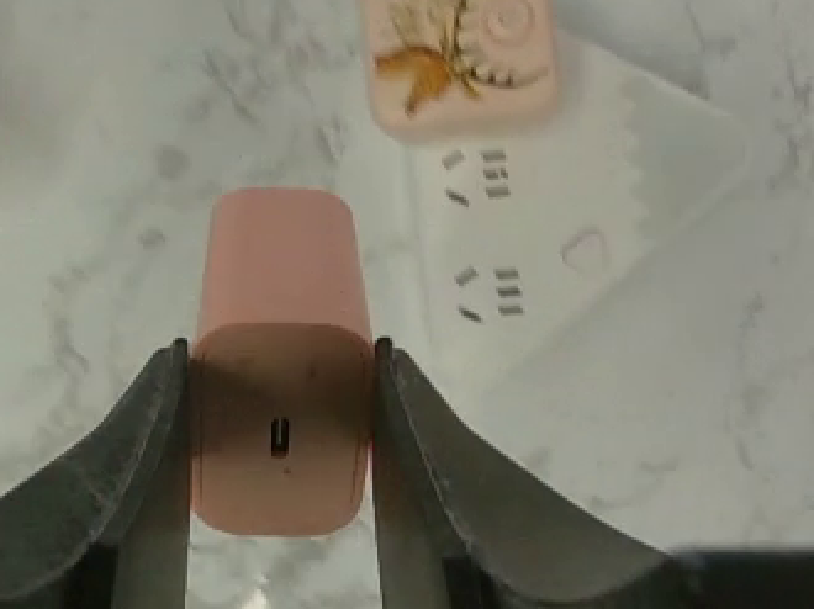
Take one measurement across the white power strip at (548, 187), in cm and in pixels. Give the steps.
Actual size ≈ 11.0 cm
Opposite edges: (424, 293), (669, 86)
Apparent size = sqrt((669 - 424)^2 + (293 - 86)^2) = 321 px
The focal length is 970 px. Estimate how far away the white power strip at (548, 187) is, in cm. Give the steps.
Depth = focal length * actual size / apparent size = 970 * 11.0 / 321 = 33.2 cm
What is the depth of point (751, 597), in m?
0.033
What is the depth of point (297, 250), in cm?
15.1
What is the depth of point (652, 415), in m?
0.377
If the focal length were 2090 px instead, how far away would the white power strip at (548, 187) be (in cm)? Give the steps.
Depth = focal length * actual size / apparent size = 2090 * 11.0 / 321 = 71.6 cm
